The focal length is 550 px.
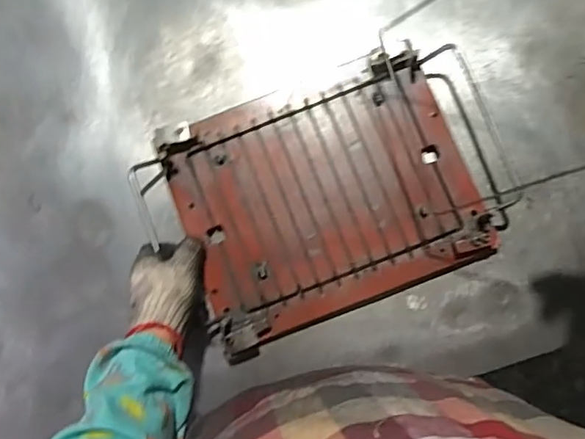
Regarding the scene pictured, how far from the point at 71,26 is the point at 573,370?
120.2 cm

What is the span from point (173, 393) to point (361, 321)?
8.55 inches

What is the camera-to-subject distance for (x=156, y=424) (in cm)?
41.3

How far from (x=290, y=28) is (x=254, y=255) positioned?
266mm

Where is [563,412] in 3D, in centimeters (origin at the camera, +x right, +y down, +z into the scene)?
(60.9, 43.4, 123.9)

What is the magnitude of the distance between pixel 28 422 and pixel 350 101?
496mm

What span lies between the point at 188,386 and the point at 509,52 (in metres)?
0.489

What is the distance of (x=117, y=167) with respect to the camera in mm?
609

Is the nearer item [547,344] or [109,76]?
[547,344]

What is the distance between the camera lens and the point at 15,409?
23.21 inches

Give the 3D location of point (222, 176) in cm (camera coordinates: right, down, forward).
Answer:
(-7.6, -4.7, 59.1)

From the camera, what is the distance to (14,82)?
63.0 cm

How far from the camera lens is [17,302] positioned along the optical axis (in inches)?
23.58

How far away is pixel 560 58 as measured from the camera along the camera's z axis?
0.613 m

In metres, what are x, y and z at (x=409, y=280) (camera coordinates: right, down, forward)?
(0.122, 0.064, 0.571)

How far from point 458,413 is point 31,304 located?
484mm

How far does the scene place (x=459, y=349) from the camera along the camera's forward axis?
0.578m

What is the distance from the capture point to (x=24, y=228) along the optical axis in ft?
1.983

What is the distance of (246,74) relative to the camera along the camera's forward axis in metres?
0.625
